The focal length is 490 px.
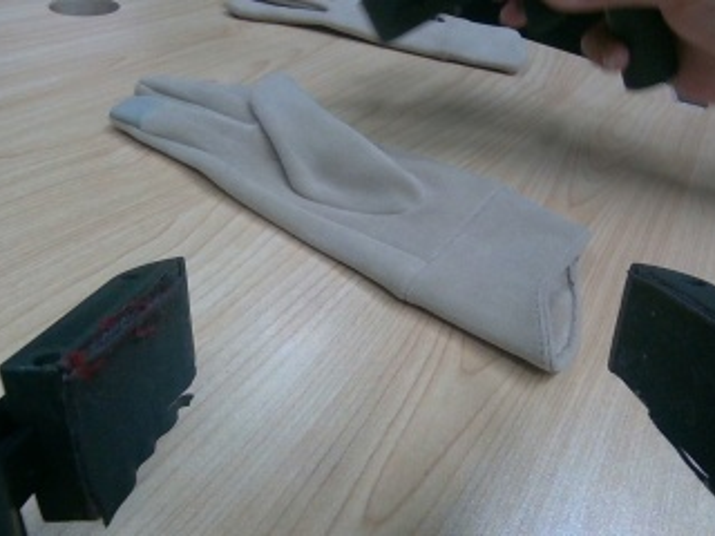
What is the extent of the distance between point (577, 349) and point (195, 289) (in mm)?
139

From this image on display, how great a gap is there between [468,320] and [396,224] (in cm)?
6.0

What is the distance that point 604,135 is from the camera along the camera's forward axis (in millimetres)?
309

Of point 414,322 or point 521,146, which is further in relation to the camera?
point 521,146

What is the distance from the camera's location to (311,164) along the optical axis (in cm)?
22.4

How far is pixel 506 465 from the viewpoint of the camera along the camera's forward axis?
0.455 ft

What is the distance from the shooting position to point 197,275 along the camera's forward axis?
0.591 ft

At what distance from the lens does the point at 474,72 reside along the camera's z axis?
14.33 inches

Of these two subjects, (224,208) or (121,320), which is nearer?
(121,320)

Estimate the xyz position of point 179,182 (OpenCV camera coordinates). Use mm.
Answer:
(-81, -39, 222)

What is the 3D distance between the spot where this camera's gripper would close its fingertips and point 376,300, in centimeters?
6.8

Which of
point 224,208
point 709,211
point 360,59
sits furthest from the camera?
point 360,59

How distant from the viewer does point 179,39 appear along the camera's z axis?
1.141 ft

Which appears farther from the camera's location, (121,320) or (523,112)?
(523,112)

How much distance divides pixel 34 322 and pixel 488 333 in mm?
151

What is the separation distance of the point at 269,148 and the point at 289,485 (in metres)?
0.16

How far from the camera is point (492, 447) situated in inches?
5.61

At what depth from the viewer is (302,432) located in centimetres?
14.0

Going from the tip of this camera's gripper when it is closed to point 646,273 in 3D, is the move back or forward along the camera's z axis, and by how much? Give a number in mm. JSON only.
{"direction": "back", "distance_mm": 33}

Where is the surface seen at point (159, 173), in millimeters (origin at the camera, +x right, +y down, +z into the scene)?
(-92, -44, 225)

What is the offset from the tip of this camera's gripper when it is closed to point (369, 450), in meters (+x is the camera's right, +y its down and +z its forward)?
(-0.006, 0.044, 0.025)

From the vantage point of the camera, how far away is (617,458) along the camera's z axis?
0.14 metres

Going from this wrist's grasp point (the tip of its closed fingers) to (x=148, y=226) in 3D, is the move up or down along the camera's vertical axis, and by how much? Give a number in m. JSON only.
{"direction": "up", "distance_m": 0.024}

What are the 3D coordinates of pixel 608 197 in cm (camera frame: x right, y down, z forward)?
(13.2, -3.7, 25.3)

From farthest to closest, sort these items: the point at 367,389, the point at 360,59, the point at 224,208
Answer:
the point at 360,59 > the point at 224,208 > the point at 367,389

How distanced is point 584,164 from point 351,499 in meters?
0.23
